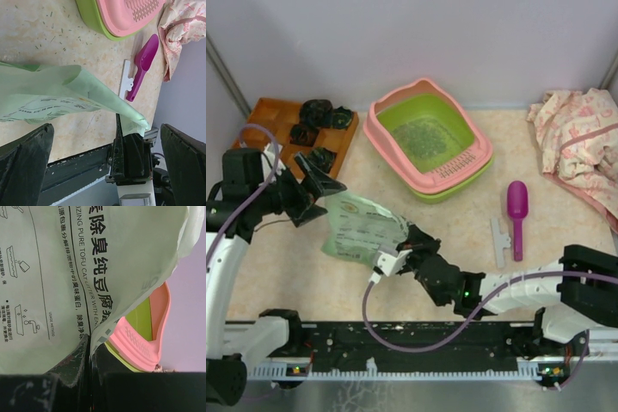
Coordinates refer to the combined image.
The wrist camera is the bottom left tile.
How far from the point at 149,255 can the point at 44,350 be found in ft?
0.42

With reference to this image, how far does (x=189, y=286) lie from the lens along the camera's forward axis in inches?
24.69

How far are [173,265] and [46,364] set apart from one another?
0.475 ft

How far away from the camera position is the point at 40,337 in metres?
0.18

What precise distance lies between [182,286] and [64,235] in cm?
55.8

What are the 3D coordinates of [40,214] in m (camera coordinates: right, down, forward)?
(-0.053, -0.079, 0.162)

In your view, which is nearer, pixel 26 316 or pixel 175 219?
pixel 175 219

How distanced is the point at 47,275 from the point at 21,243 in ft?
0.12

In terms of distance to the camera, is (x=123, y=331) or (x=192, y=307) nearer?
(x=123, y=331)

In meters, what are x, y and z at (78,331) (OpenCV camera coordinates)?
(-0.021, 0.020, 0.171)

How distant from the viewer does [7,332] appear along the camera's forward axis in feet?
0.61

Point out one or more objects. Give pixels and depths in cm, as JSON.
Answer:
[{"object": "pale green bag", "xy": [41, 268], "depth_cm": 17.3}]

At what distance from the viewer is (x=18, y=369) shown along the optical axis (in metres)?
0.19

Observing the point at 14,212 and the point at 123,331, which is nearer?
the point at 14,212

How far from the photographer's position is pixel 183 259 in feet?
1.98

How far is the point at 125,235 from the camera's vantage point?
0.427 ft

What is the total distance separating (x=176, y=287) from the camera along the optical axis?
644 mm

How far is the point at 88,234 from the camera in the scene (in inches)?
5.62
